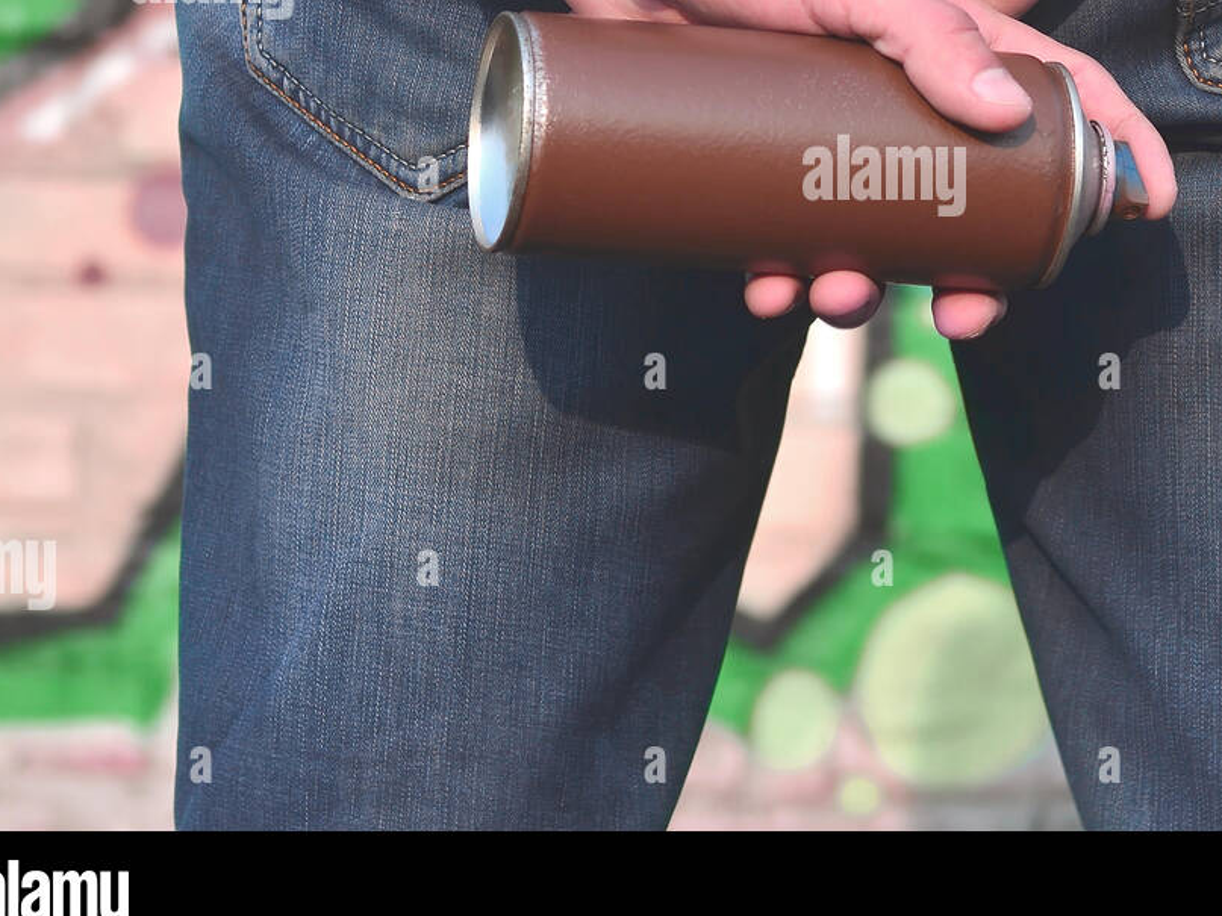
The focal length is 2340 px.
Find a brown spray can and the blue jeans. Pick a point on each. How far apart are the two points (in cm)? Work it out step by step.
Brown spray can: at (774, 159), depth ≈ 60.5 cm
Blue jeans: at (1122, 412), depth ≈ 70.0 cm
Offset across the image ≈ 12.3 cm
Depth offset = 70.0 - 60.5 = 9.5 cm
Distance = √(offset across the image² + depth offset²) = √(12.3² + 9.5²) = 15.5 cm
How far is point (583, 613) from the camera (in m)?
0.675
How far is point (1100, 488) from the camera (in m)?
0.708
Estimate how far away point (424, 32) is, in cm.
67.2
